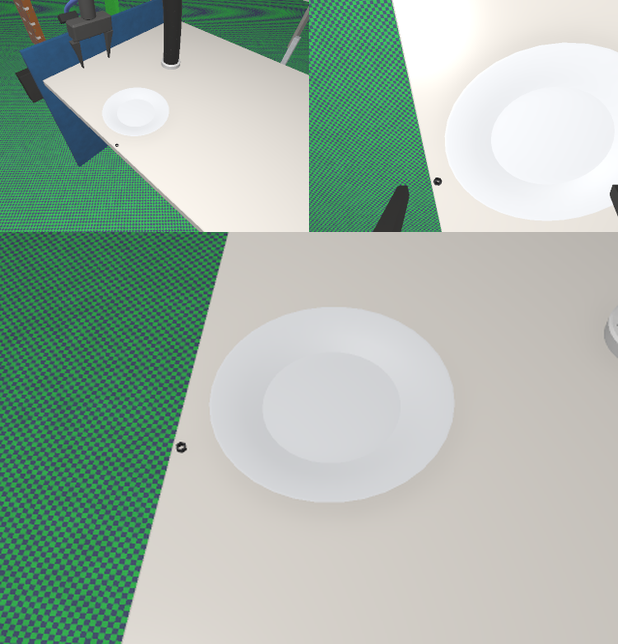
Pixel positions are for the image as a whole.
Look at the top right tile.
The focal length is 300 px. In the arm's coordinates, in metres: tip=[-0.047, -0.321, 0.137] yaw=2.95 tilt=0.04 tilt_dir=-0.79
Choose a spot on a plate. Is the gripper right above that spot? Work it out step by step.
Plate: at (557, 130)
Spot straight below the gripper: (503, 44)
Gap right in the image ≈ 0.064 m
Gap up in the image ≈ -0.100 m
Image right, in the arm's axes = (cos(yaw), sin(yaw)) = (cos(2.95), sin(2.95)) = (-0.982, 0.190)
Image up, in the arm's axes = (-sin(yaw), cos(yaw)) = (-0.190, -0.982)
Move = gap right × image right + gap up × image up = 0.064 × (-0.982, 0.190) + (-0.100) × (-0.190, -0.982) = (-0.044, 0.110) m
Target = tip + move = (-0.047, -0.321) + (-0.044, 0.110) = (-0.091, -0.211) m
Length of the move = √((-0.044)² + 0.110²) = 0.118 m
Lined up (within 0.02 m)? 0.118 ≥ 0.02, so no
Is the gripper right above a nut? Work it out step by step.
Nut: at (437, 182)
Spot straight below the gripper: (503, 44)
Gap right in the image ≈ -0.082 m
Gap up in the image ≈ -0.188 m
Image right, in the arm's axes = (cos(yaw), sin(yaw)) = (cos(2.95), sin(2.95)) = (-0.982, 0.190)
Image up, in the arm's axes = (-sin(yaw), cos(yaw)) = (-0.190, -0.982)
Move = gap right × image right + gap up × image up = -0.082 × (-0.982, 0.190) + (-0.188) × (-0.190, -0.982) = (0.116, 0.169) m
Target = tip + move = (-0.047, -0.321) + (0.116, 0.169) = (0.069, -0.152) m
Length of the move = √(0.116² + 0.169²) = 0.205 m
Lined up (within 0.02 m)? 0.205 ≥ 0.02, so no
